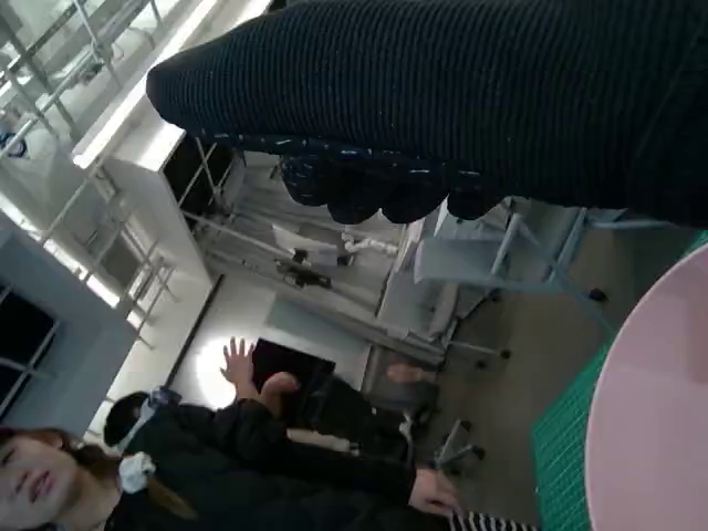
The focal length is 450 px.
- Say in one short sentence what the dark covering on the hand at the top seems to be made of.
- It seems to be made of ribbed knit fabric.
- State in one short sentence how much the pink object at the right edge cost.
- The photo doesn't show what the pink object cost, so I can't tell.
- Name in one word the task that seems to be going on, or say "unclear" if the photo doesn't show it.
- Unclear
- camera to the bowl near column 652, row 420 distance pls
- 29.0 cm.
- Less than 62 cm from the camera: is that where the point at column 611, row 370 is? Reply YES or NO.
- YES.
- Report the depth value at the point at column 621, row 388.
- 29.3 cm.
